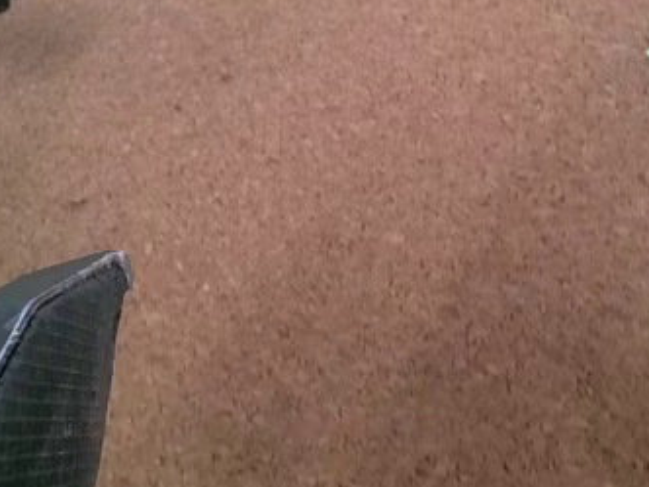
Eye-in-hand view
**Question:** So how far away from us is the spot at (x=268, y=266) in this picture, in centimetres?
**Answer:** 21.1

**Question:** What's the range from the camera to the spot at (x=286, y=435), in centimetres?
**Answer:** 18.1

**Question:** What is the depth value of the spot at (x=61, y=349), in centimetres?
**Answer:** 8.0

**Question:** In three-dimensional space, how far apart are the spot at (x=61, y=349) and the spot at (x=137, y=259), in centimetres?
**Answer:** 14.8

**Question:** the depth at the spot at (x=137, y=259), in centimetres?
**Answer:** 22.5

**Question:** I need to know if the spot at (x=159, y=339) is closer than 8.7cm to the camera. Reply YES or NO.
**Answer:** NO.

